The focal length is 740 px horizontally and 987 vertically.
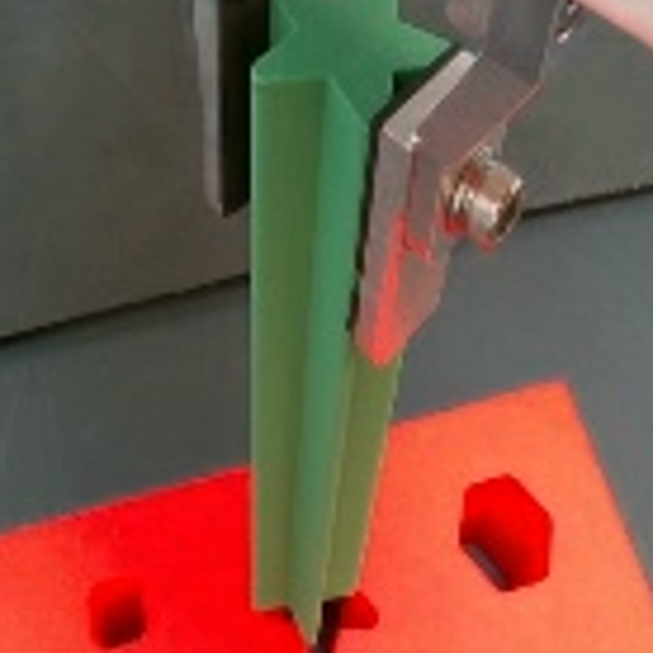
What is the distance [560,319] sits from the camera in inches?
14.94

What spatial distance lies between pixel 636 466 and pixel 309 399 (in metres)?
0.234

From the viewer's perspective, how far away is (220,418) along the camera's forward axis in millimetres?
333

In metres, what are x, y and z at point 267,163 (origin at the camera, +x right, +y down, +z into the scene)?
(-0.011, -0.022, 0.133)

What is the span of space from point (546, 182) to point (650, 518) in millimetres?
140

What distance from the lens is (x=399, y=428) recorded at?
0.285 m

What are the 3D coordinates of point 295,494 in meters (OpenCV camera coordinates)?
(-0.008, 0.033, 0.192)

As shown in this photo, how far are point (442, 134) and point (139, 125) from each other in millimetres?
245

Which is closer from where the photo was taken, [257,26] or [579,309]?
[257,26]

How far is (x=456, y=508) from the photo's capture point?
273 millimetres

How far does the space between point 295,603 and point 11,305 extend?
7.31 inches

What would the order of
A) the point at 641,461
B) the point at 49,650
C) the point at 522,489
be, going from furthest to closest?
1. the point at 641,461
2. the point at 522,489
3. the point at 49,650

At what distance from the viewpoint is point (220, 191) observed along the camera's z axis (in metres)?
0.146

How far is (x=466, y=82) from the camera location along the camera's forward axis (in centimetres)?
11.6

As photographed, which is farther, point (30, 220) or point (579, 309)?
point (579, 309)

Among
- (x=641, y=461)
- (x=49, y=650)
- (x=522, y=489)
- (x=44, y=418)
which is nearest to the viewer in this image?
(x=49, y=650)

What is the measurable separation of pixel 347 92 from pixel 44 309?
0.249 meters

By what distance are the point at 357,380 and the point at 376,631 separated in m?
0.109

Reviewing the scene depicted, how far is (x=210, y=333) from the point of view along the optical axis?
0.353 metres

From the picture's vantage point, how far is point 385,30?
13.3 cm

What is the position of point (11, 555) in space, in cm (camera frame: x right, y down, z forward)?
(-10.8, 5.9, 24.4)

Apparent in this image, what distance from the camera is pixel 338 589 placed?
222mm

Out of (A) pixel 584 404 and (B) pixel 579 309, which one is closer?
(A) pixel 584 404
